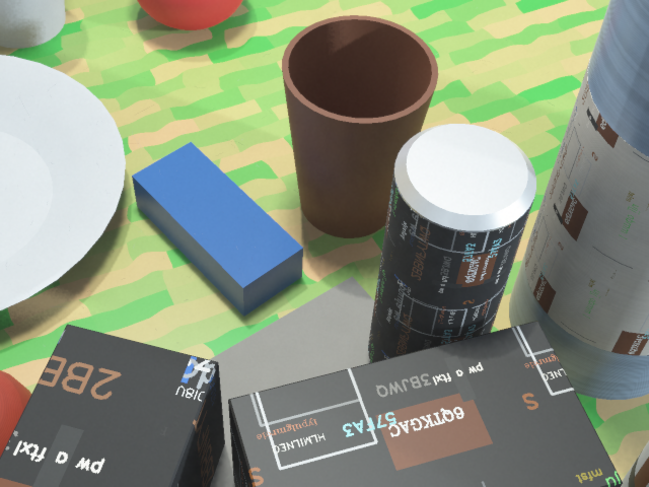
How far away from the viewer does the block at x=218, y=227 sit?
0.49 m.
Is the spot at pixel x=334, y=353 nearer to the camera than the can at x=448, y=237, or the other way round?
The can at x=448, y=237.
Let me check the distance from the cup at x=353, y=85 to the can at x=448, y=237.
Close to 0.17 m.
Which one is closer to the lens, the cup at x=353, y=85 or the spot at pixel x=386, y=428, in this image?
I'd say the spot at pixel x=386, y=428.
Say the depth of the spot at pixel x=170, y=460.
Around 0.36 m.
